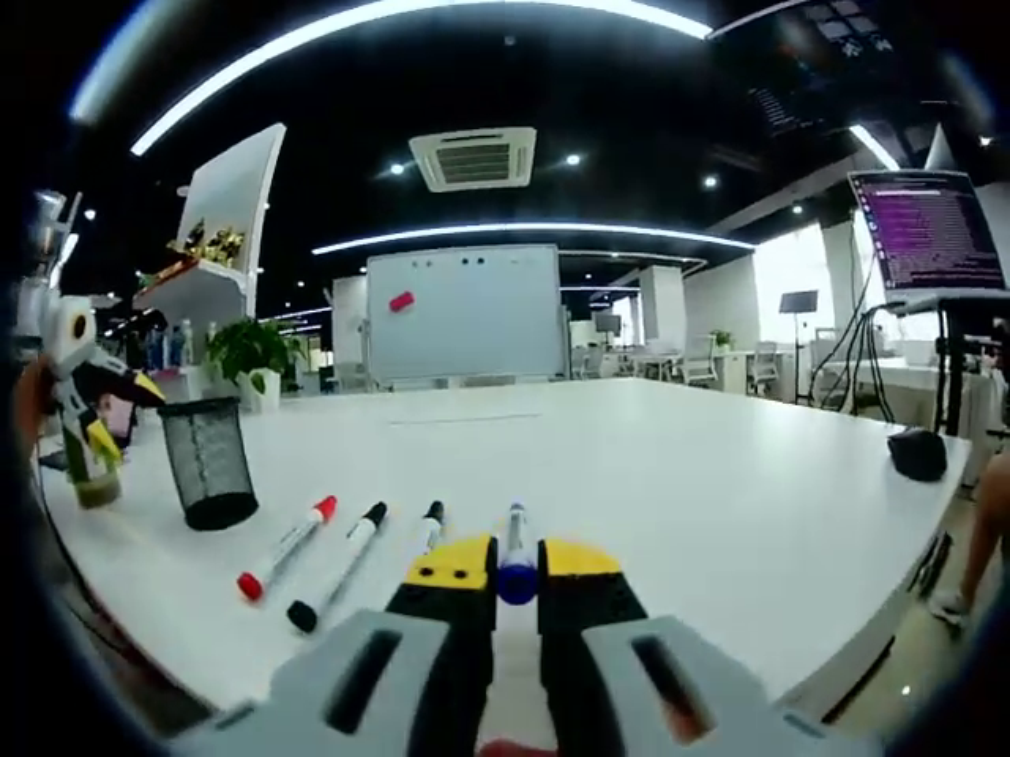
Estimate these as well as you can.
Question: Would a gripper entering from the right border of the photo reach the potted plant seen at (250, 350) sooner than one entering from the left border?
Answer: no

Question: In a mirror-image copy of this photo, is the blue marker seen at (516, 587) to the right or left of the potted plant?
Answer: left

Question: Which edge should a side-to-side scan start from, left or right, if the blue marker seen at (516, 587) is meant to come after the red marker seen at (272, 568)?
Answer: left

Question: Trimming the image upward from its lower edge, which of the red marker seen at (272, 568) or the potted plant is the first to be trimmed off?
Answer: the red marker

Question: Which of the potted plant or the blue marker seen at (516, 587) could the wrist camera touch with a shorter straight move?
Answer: the blue marker

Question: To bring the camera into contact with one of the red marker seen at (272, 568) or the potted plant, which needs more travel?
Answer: the potted plant

